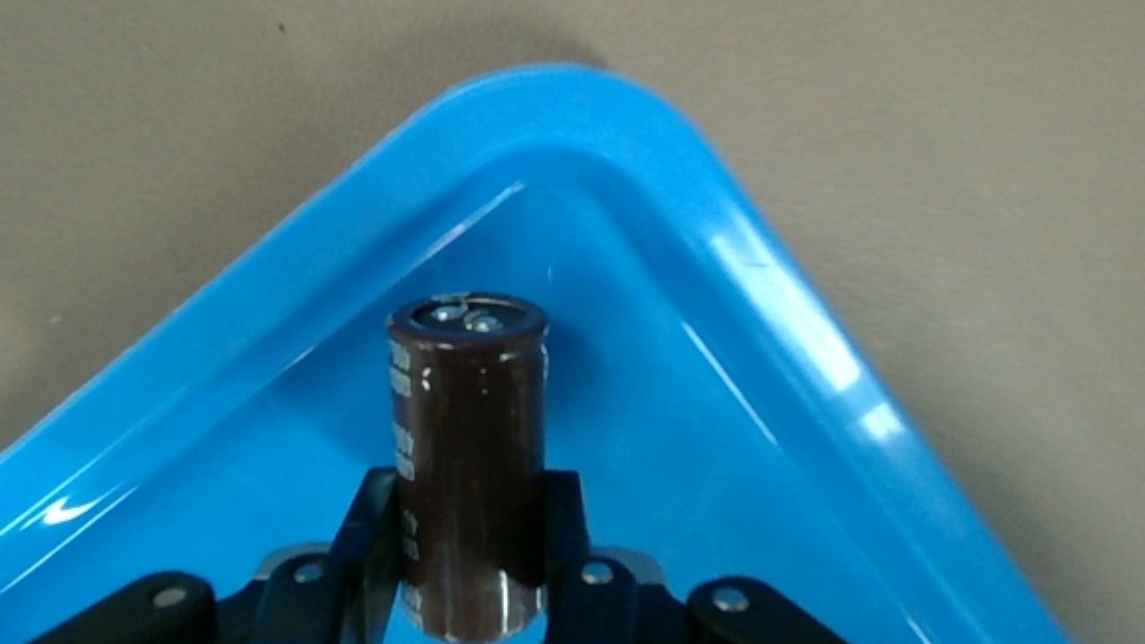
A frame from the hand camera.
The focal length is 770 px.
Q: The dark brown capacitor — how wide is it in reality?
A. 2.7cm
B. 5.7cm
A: A
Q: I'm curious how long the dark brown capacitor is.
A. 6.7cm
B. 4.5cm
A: A
